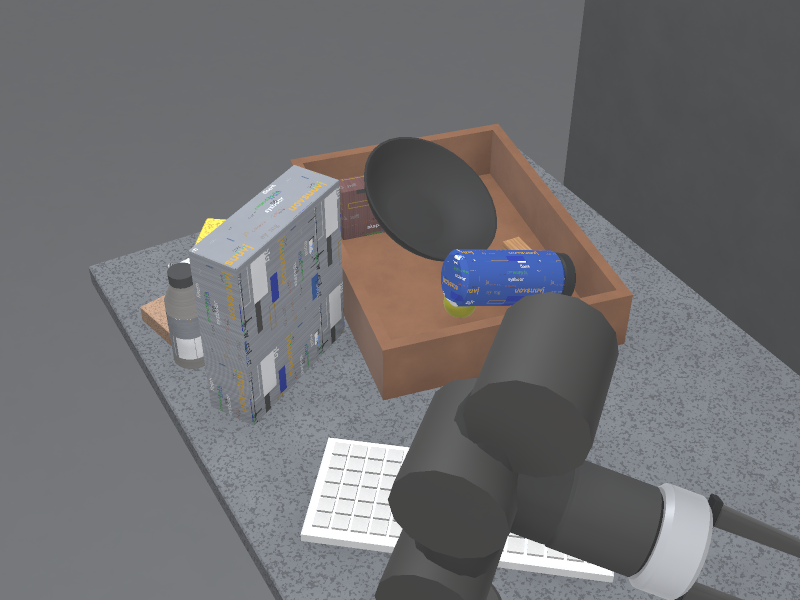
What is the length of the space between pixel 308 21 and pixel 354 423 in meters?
2.603

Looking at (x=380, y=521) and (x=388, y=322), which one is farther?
(x=388, y=322)

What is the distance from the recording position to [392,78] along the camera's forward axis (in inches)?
129.22

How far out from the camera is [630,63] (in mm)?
1562

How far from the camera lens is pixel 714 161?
1.475 meters

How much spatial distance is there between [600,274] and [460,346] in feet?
0.668

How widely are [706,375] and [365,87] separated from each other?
2149mm

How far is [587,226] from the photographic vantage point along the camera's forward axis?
58.50 inches

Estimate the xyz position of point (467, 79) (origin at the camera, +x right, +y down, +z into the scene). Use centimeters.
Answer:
(20.1, -65.7, 327.9)

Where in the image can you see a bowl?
(428, 198)

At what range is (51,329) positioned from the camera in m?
2.401

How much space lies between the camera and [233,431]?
119.1cm

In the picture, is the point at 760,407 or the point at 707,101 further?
the point at 707,101

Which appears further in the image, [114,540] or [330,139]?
[330,139]

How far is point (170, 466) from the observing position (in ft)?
6.880

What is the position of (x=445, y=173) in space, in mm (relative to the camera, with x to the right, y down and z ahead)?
(59, -165, 1438)

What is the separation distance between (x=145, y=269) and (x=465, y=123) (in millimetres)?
1807

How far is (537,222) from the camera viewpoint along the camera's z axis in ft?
4.748

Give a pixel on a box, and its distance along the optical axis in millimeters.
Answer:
(270, 292), 1132 millimeters
